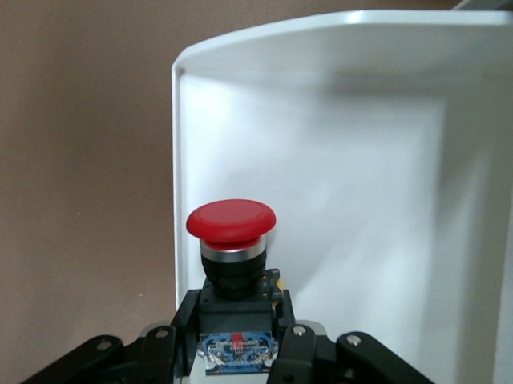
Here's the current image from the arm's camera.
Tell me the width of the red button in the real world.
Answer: approximately 4 centimetres
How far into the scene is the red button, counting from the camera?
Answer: approximately 13 centimetres
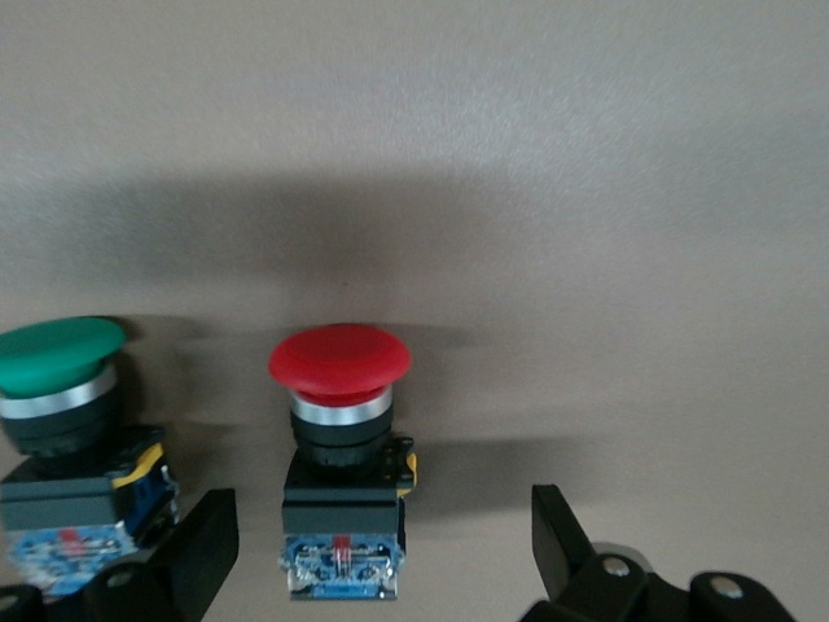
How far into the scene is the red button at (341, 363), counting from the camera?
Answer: approximately 14 centimetres
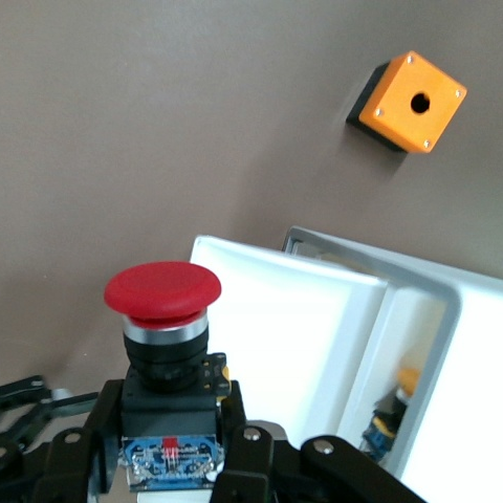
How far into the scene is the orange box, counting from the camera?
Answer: approximately 41 centimetres
